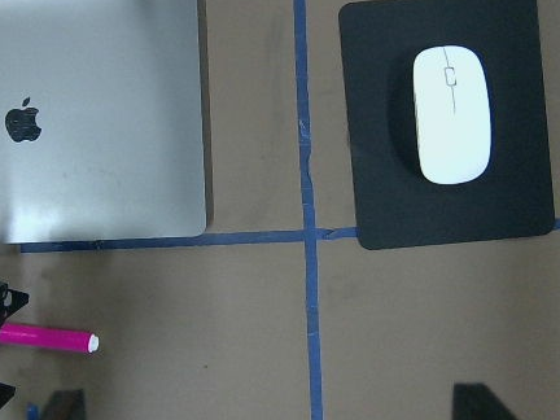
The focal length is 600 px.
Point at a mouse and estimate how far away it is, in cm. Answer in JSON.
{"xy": [453, 112], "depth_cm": 47.7}
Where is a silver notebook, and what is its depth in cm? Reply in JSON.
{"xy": [17, 117], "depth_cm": 50.3}
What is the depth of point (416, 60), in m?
0.481
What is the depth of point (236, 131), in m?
0.503
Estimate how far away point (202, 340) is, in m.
0.508
